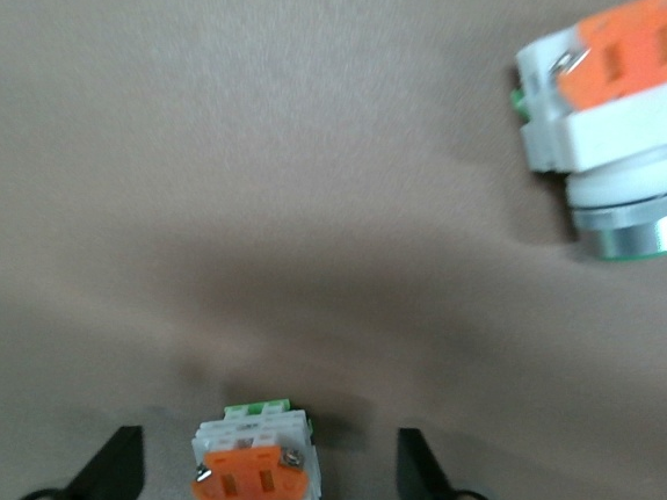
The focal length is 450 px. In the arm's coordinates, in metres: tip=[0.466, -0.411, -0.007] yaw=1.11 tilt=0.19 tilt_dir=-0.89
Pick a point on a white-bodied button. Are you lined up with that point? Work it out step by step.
White-bodied button: pixel (255, 491)
Where the gripper would land: (271, 439)
Offset right in the picture: about -0.002 m
Offset up in the picture: about 0.001 m
Picture right, in the arm's axes = (cos(yaw), sin(yaw)) = (cos(1.11), sin(1.11)) = (0.445, 0.896)
Picture up, in the arm's axes = (-sin(yaw), cos(yaw)) = (-0.896, 0.445)
Move = offset right * picture right + offset up * picture up = -0.002 * (0.445, 0.896) + 0.001 * (-0.896, 0.445) = (-0.002, -0.001) m
New position = tip + move = (0.466, -0.411) + (-0.002, -0.001) = (0.464, -0.412) m
Distance to move = sqrt((-0.002)^2 + (-0.001)^2) = 0.002 m
Lined up (within 0.02 m)? 0.002 < 0.02, so yes
